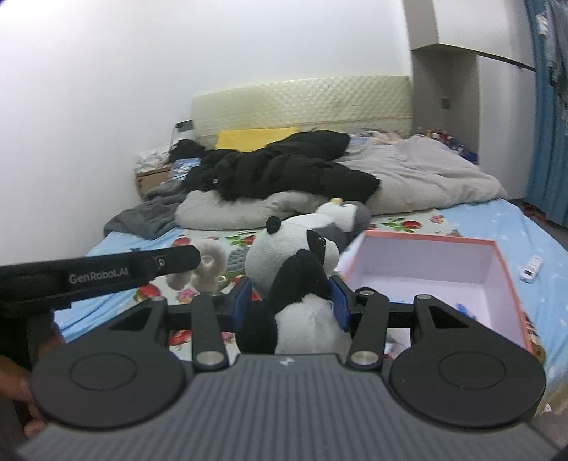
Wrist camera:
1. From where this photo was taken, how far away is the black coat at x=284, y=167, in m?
0.891 m
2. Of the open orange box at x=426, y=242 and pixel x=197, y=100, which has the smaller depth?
the open orange box at x=426, y=242
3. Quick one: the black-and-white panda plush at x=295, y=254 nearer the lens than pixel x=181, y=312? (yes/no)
no
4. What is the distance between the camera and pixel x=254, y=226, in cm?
86.7 cm
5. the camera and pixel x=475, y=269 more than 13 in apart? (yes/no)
yes
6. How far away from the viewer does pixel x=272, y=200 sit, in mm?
861 mm
